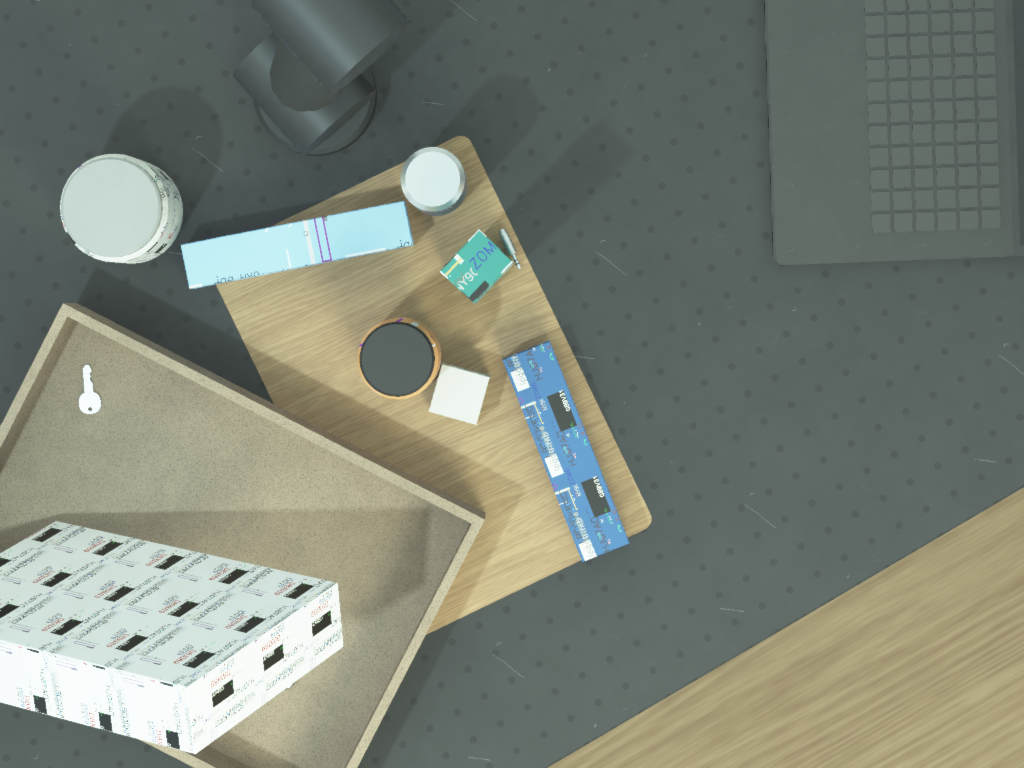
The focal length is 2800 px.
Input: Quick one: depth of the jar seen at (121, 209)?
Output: 2.30 m
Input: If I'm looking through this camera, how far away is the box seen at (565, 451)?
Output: 2.40 m
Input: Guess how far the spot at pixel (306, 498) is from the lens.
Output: 2.44 m
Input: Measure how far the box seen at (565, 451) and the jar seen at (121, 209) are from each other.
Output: 0.43 m
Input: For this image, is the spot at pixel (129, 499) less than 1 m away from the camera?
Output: No
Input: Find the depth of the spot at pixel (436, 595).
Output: 2.37 m
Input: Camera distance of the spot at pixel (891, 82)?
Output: 2.42 m
